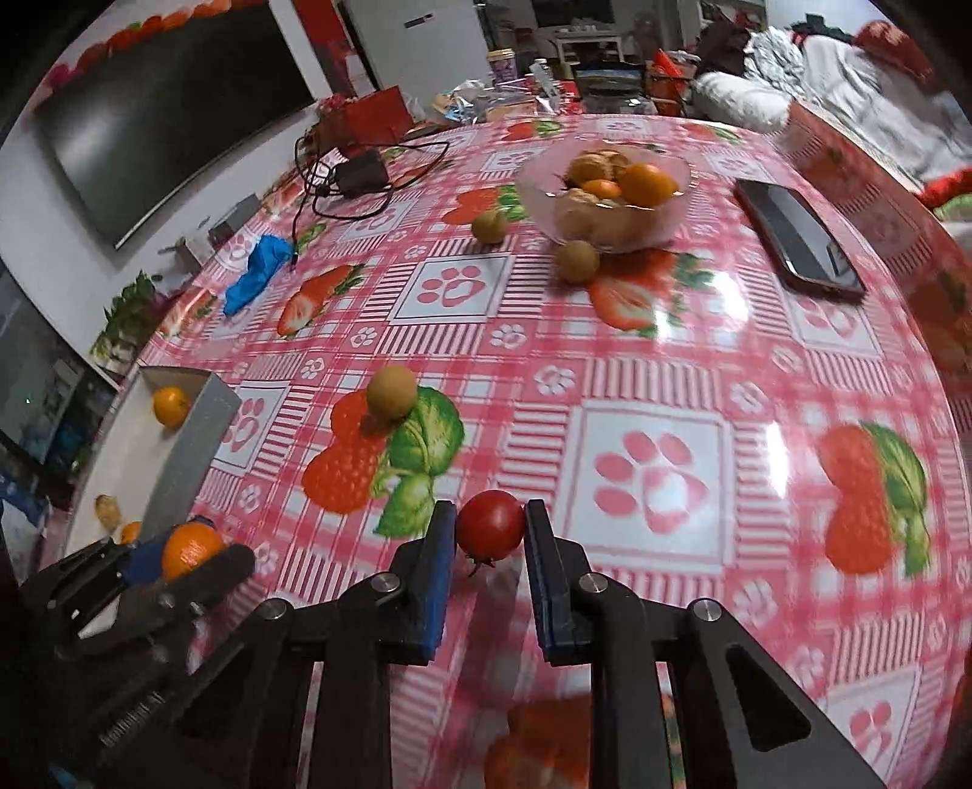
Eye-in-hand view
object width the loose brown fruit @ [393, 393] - 2.6 cm.
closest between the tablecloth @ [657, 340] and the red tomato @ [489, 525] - The red tomato.
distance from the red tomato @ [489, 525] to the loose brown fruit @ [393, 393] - 8.9 cm.
